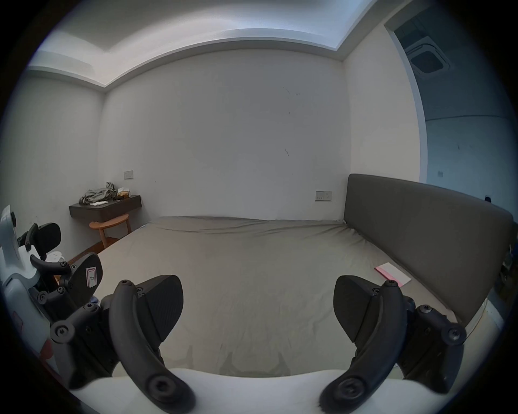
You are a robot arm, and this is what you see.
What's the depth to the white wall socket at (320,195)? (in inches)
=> 56.7
